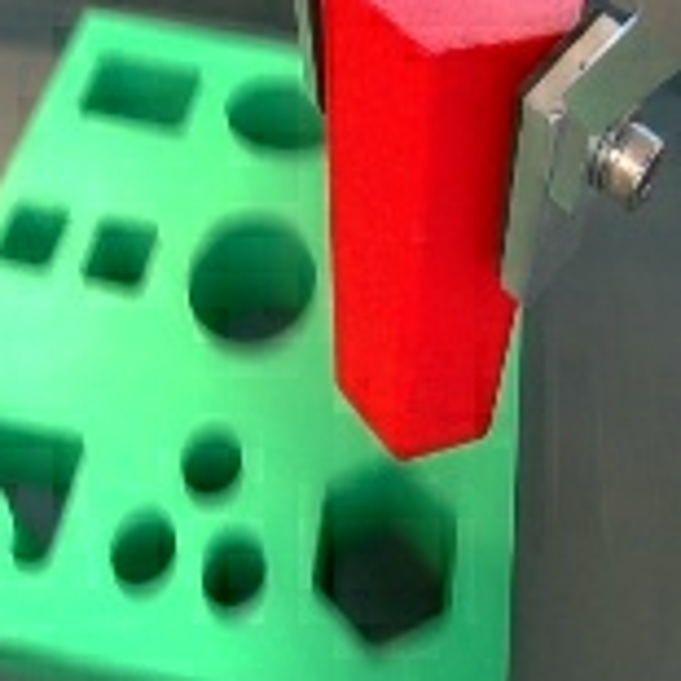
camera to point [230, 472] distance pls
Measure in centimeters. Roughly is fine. Somewhere near 27 centimeters.
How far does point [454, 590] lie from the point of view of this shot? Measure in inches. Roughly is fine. That's 9 inches.
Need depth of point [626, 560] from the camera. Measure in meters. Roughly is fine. That's 0.29 meters.
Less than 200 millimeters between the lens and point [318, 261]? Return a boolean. false
